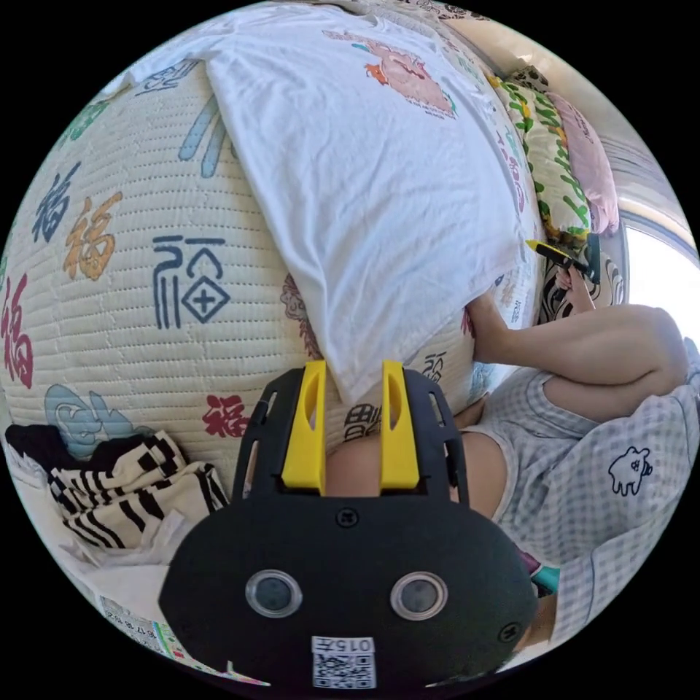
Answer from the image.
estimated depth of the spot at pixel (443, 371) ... 312 mm.
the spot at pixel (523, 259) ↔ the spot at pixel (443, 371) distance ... 444 mm.
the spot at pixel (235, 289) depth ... 122 mm.
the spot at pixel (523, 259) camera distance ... 405 mm.
